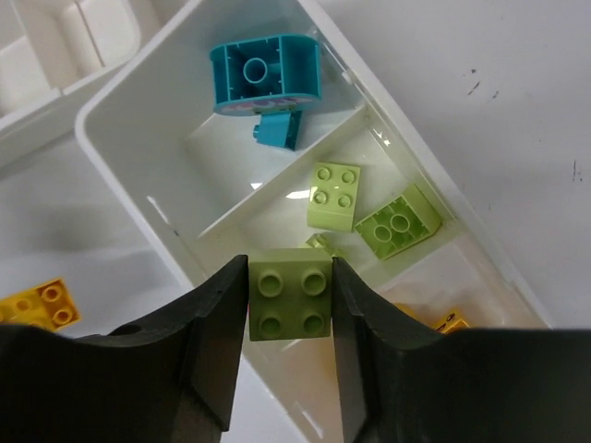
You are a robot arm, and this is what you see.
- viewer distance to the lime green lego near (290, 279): 131 mm
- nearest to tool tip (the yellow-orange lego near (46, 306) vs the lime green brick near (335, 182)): the lime green brick
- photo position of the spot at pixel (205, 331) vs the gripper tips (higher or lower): lower
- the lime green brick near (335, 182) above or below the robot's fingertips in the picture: above
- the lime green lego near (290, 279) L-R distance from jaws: 1 mm right
